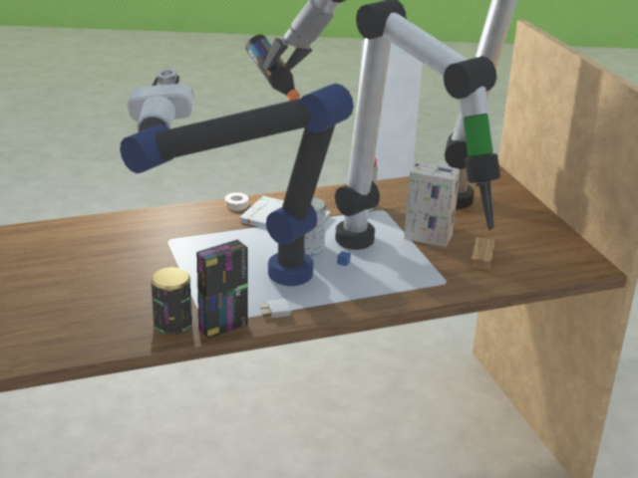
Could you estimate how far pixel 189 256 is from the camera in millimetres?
2110

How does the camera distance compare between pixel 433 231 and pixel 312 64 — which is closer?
pixel 433 231

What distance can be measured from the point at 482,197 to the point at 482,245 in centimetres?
34.8

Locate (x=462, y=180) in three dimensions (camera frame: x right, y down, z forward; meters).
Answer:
(0.340, -0.139, 2.327)

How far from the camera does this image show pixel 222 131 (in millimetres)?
1812

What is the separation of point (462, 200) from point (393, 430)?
2.162 feet

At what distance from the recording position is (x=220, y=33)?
5.451 m

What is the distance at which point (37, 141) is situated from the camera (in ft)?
13.433

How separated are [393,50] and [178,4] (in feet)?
6.890

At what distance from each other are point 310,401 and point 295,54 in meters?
0.951

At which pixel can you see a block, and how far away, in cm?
[482, 253], 211.8 cm

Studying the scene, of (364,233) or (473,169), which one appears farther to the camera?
(364,233)

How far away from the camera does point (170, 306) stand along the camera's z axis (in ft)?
5.960

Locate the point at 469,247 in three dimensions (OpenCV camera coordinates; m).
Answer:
(0.335, 0.019, 2.186)

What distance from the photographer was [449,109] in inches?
180.11

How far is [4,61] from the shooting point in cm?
493.9

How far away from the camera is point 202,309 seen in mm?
1829

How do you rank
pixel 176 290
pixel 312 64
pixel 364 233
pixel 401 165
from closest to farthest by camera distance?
pixel 176 290, pixel 364 233, pixel 401 165, pixel 312 64
